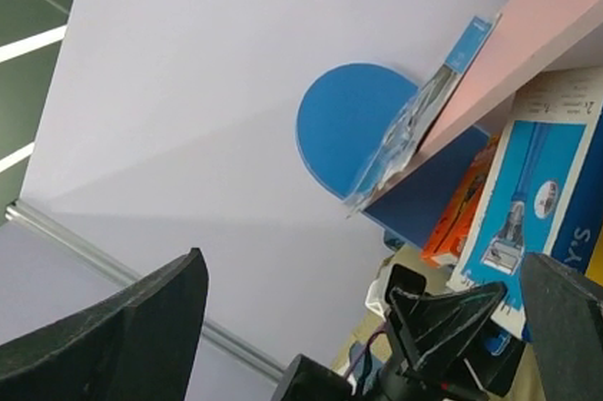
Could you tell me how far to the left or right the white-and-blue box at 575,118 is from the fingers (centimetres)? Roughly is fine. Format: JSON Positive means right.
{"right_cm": 15}
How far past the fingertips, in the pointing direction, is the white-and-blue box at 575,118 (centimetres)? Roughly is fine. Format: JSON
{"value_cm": 21}
